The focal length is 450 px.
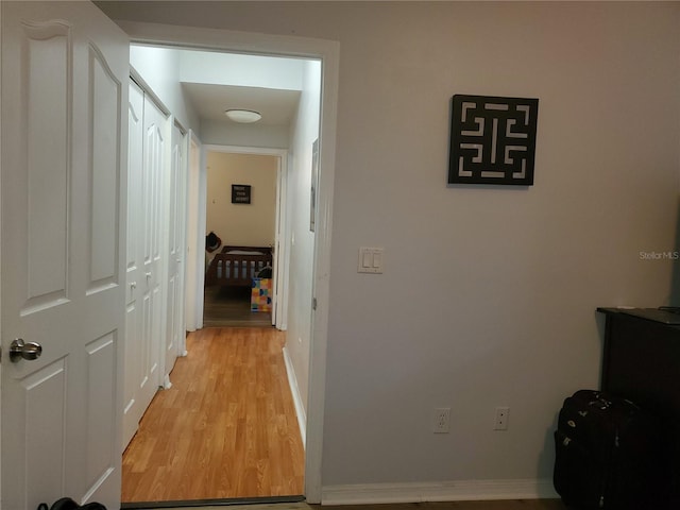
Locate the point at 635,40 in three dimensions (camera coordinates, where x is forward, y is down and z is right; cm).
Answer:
(199, -95, 131)

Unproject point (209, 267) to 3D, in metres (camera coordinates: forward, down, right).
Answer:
(6.49, 0.18, -1.88)

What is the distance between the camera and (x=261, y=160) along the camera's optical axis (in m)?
8.01

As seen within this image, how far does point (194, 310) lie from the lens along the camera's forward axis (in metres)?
4.93

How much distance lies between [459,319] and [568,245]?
0.60 m

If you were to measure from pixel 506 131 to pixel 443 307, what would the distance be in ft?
2.65

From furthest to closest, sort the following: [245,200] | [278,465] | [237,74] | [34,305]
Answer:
1. [245,200]
2. [237,74]
3. [278,465]
4. [34,305]

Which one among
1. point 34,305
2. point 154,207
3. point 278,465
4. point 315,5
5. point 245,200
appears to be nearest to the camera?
point 34,305

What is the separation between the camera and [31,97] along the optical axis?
120 cm

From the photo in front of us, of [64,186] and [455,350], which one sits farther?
[455,350]

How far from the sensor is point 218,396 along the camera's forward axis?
316cm

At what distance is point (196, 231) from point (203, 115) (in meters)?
1.20

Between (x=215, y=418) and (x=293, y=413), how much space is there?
0.50m

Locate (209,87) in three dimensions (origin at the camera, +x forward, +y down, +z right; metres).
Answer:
(3.56, -1.32, -1.03)

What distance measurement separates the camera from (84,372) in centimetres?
154

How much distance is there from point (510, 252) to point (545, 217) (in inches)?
8.7

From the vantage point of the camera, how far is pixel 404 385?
2008 mm

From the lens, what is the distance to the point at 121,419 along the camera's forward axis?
187cm

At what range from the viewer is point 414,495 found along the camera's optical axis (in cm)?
203

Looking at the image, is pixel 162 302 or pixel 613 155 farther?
pixel 162 302

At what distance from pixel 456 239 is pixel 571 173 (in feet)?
1.96

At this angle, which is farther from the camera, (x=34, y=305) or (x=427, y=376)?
(x=427, y=376)

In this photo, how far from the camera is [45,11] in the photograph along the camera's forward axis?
49.2 inches
